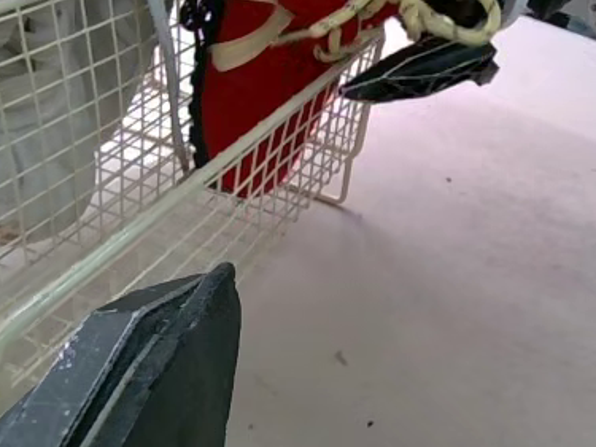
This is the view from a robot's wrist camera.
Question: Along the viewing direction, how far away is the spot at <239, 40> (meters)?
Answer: 0.258m

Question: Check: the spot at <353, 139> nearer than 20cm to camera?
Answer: No

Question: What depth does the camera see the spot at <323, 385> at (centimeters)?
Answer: 26.3cm

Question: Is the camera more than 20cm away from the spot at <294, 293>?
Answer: Yes

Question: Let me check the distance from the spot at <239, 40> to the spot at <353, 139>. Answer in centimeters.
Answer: 13.7cm

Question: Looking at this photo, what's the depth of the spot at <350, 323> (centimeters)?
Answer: 29.4cm

